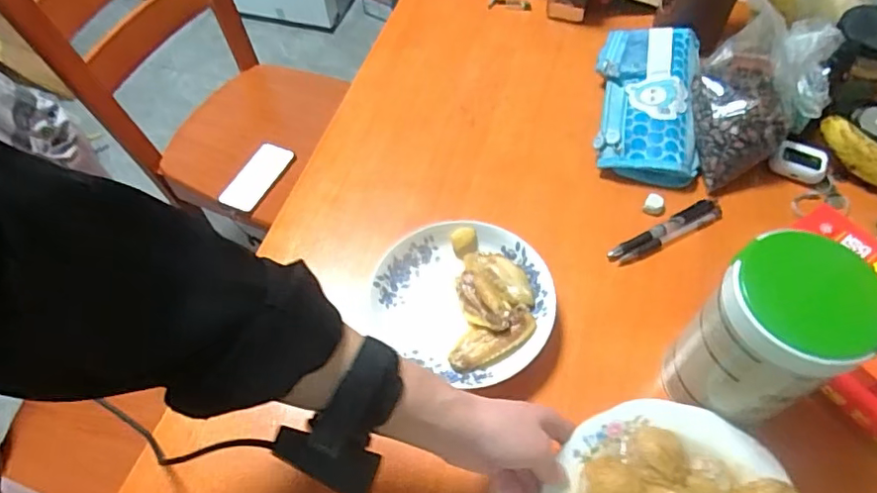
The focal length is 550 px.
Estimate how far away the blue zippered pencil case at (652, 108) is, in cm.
65.8
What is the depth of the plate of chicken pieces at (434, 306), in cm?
53.2
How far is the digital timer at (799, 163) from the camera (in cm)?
62.5
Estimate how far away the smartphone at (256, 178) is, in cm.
108.1
